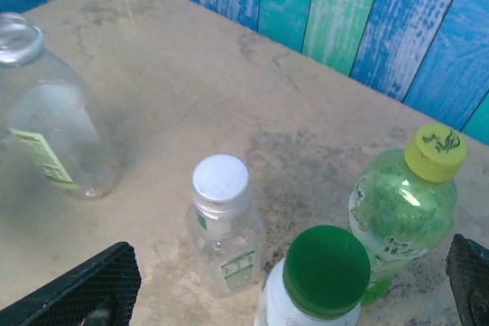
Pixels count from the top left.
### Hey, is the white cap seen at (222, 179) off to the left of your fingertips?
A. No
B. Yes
B.

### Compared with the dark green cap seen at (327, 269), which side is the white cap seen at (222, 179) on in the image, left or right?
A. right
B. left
B.

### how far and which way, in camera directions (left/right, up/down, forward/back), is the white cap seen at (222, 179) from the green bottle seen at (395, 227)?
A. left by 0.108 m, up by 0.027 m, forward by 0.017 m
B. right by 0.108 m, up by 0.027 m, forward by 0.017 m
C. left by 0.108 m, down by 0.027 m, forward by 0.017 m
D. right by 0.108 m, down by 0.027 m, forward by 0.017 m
A.

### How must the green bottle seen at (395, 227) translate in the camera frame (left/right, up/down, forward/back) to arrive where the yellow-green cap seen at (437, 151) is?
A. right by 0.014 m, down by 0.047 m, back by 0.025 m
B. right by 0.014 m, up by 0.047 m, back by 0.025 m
B.

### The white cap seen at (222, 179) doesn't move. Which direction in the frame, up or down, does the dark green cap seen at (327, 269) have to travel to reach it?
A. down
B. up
B.

